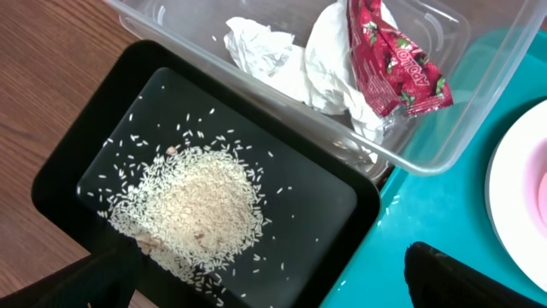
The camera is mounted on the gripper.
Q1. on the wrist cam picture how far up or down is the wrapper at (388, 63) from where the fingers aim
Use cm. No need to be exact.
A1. up 4cm

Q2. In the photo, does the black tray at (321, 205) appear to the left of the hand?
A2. no

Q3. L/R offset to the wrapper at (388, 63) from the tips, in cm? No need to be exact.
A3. right 9cm

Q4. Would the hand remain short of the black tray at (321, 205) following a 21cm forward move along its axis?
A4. no

